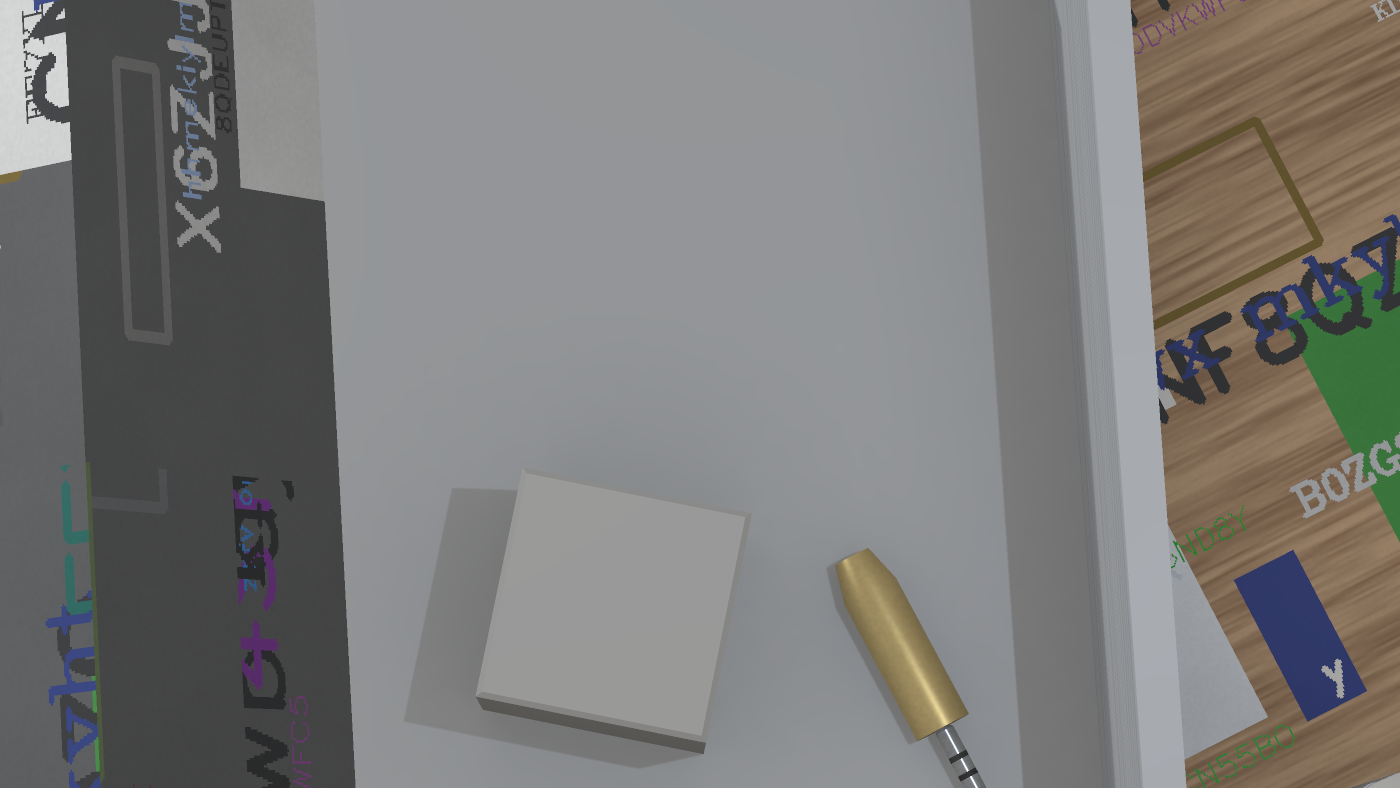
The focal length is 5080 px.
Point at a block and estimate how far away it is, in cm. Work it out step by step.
Position in the image: (613, 610)
Edges: (588, 730), (636, 490)
Apparent span = sqrt((636 - 588)**2 + (730 - 490)**2) = 245 px
Real span ~ 4.2 cm
Distance from the camera = focal length * real span / apparent span = 5080 * 4.2 / 245 = 87.1 cm
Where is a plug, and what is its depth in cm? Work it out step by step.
Position in the image: (905, 657)
Edges: (888, 687), (939, 660)
Apparent span = sqrt((939 - 888)**2 + (687 - 660)**2) = 58 px
Real span ~ 1.0 cm
Distance from the camera = focal length * real span / apparent span = 5080 * 1.0 / 58 = 87.6 cm
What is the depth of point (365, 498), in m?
0.900
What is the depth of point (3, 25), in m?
0.756
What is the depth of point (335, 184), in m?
0.907
